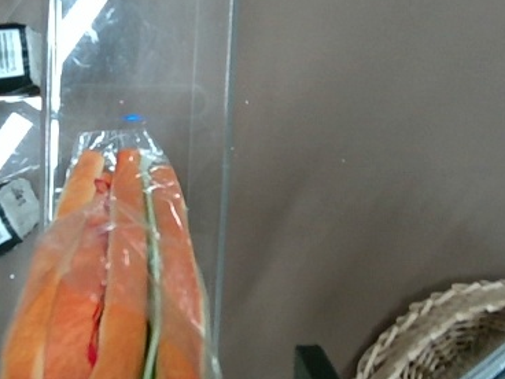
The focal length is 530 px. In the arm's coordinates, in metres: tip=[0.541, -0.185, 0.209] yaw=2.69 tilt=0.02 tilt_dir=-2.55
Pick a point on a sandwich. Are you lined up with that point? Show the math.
Sandwich: at (118, 320)
Where the gripper would land: (144, 351)
Gap right in the image ≈ -0.006 m
Gap up in the image ≈ 0.016 m
Image right, in the arm's axes = (cos(yaw), sin(yaw)) = (cos(2.69), sin(2.69)) = (-0.900, 0.436)
Image up, in the arm's axes = (-sin(yaw), cos(yaw)) = (-0.436, -0.900)
Move = gap right × image right + gap up × image up = -0.006 × (-0.900, 0.436) + 0.016 × (-0.436, -0.900) = (-0.002, -0.017) m
Target = tip + move = (0.541, -0.185) + (-0.002, -0.017) = (0.539, -0.202) m
Length of the move = √((-0.002)² + (-0.017)²) = 0.017 m
Lined up (within 0.02 m)? 0.017 < 0.02, so yes
